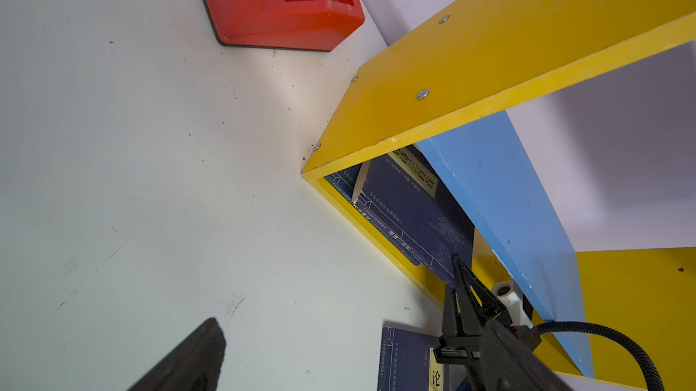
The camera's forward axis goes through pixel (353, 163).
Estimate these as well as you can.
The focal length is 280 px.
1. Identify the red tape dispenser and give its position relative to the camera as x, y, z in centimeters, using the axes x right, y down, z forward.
(-6.6, -14.1, 24.7)
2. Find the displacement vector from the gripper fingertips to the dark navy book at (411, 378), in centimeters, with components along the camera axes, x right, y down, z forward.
(7.4, 18.6, 24.6)
